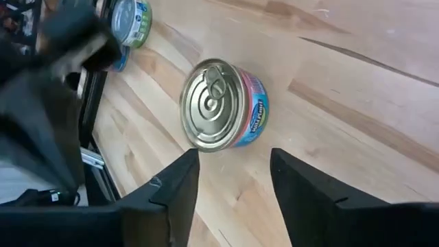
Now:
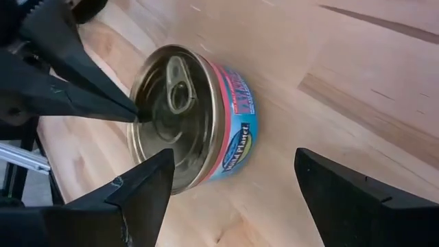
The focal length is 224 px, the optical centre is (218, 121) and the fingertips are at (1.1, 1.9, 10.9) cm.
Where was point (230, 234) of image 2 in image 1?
[246, 194]
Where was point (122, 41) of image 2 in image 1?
[164, 61]
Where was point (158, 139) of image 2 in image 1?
[201, 119]
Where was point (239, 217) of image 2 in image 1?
[252, 181]
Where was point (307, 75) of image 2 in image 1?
[293, 80]
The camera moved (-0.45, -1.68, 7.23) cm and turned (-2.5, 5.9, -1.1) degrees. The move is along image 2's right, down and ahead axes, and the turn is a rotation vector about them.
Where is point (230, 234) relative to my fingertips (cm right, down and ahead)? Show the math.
Same point in image 1: (246, 194)
Lens distortion: small
Without the rotation = (246, 194) rotated by (2.5, -5.9, 1.1) degrees = (221, 183)
Parallax in y = 183 − 234 = -51 px
Pixels from centre = 183 − 121 = 62 px
Depth = (focal length × move down − pixels from centre × move ahead) ÷ parallax = (224 × (-1.68) − 62 × 7.23) ÷ (-51) = (-376.32 − 448.26) ÷ (-51) = -824.58 ÷ (-51) = 16.2 cm
Right of the camera = (x − centre x) × depth ÷ focal length = (230 − 218) × 16.2 ÷ 224 = 0.9 cm
Down from the camera = (y − centre y) × depth ÷ focal length = (234 − 121) × 16.2 ÷ 224 = 8.2 cm
From the fingertips = (right, down, depth) − fingertips = (0.9, 8.2, 16.2) − (1.1, 1.9, 10.9) = (-0.2, 6.3, 5.3) cm
Is that point where the fingertips would close? no
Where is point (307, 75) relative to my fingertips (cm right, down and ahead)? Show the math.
Same point in image 1: (293, 80)
Lens distortion: small
Without the rotation = (293, 80) rotated by (2.5, -5.9, 1.1) degrees = (269, 72)
Parallax in x = 269 − 307 = -38 px
Pixels from centre = 269 − 218 = 51 px
Depth = (focal length × move right − pixels from centre × move ahead) ÷ parallax = (224 × (-0.45) − 51 × 7.23) ÷ (-38) = (-100.8 − 368.73) ÷ (-38) = -469.53 ÷ (-38) = 12.4 cm
Right of the camera = (x − centre x) × depth ÷ focal length = (307 − 218) × 12.4 ÷ 224 = 4.9 cm
Down from the camera = (y − centre y) × depth ÷ focal length = (75 − 121) × 12.4 ÷ 224 = -2.5 cm
From the fingertips = (right, down, depth) − fingertips = (4.9, -2.5, 12.4) − (1.1, 1.9, 10.9) = (3.8, -4.4, 1.5) cm
Is that point where the fingertips would close? no
